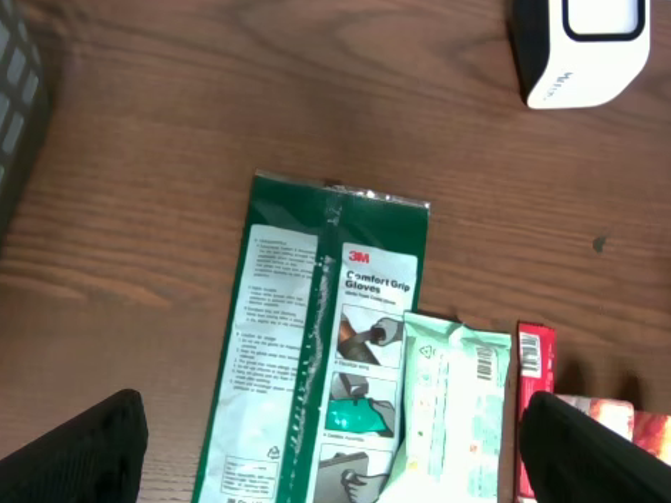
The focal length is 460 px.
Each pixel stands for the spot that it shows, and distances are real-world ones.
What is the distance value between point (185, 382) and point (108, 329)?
0.07 meters

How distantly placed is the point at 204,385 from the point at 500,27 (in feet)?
1.32

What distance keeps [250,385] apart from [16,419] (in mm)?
155

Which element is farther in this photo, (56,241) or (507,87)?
(507,87)

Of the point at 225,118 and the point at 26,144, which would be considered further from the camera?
the point at 225,118

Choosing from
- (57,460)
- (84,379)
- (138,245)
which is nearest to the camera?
(57,460)

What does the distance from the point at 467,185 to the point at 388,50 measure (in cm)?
14.0

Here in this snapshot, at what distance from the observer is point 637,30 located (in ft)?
1.20

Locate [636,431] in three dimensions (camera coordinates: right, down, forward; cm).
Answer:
(21.2, 12.7, 32.6)

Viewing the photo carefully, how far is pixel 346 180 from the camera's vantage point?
14.64 inches

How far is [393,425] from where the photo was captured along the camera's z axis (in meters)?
0.32

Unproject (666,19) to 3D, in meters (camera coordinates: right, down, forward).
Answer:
(0.329, -0.231, 0.460)

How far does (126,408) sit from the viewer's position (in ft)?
0.29

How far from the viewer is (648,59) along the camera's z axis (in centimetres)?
44.5

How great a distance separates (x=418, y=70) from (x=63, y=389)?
0.37 m

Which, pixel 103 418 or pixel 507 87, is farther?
pixel 507 87

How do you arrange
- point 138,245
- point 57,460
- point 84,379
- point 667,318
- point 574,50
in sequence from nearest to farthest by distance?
point 57,460 → point 84,379 → point 138,245 → point 574,50 → point 667,318

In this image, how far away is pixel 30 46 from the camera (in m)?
0.29

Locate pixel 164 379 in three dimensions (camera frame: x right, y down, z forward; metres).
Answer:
(-0.118, 0.089, 0.318)

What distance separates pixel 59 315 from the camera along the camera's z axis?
0.32 metres

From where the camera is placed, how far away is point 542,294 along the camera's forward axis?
1.220 feet

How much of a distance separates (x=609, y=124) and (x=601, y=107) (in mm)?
18

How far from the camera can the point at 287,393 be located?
1.020 feet
